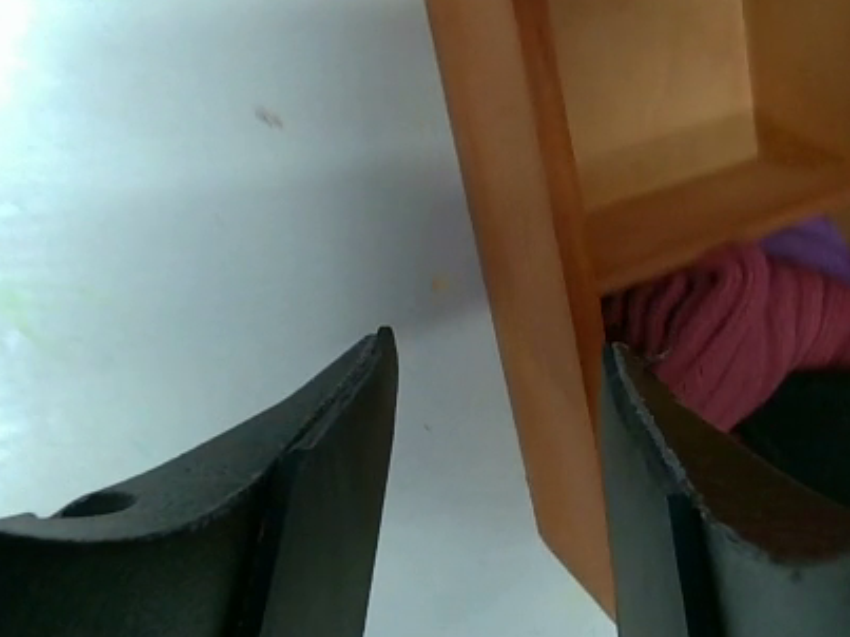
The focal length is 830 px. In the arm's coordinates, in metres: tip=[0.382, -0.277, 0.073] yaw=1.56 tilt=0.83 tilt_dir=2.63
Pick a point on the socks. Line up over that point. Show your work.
Socks: pixel (745, 342)
Where the gripper would land: (395, 294)
Offset right in the image ≈ 0.064 m
Offset up in the image ≈ -0.006 m
Image right, in the arm's axes = (cos(yaw), sin(yaw)) = (cos(1.56), sin(1.56)) = (0.011, 1.000)
Image up, in the arm's axes = (-sin(yaw), cos(yaw)) = (-1.000, 0.011)
Move = offset right × image right + offset up × image up = 0.064 × (0.011, 1.000) + (-0.006) × (-1.000, 0.011) = (0.007, 0.064) m
Goal = tip + move = (0.382, -0.277) + (0.007, 0.064) = (0.389, -0.213) m
Distance to move = √(0.007² + 0.064²) = 0.064 m
Lined up already (within 0.02 m)? 0.064 ≥ 0.02, so no
